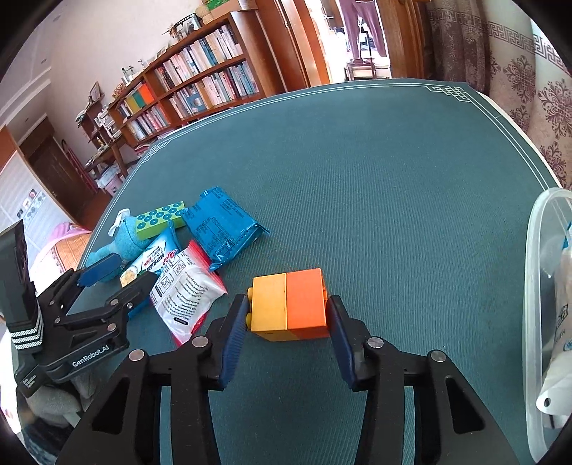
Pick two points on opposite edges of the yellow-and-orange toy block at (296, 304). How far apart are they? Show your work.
True size ~ 3.8 cm
Edges: (251, 309), (325, 302)
Size in the image = sqrt((325 - 251)**2 + (309 - 302)**2) = 74 px
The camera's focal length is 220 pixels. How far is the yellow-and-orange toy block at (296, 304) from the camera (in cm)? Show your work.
Depth = focal length * true size / size in the image = 220 * 3.8 / 74 = 11.3 cm
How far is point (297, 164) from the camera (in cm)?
21.9
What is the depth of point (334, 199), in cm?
17.8
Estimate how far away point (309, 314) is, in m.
0.102
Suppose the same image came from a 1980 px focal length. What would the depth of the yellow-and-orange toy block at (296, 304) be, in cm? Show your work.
Depth = focal length * true size / size in the image = 1980 * 3.8 / 74 = 101.7 cm
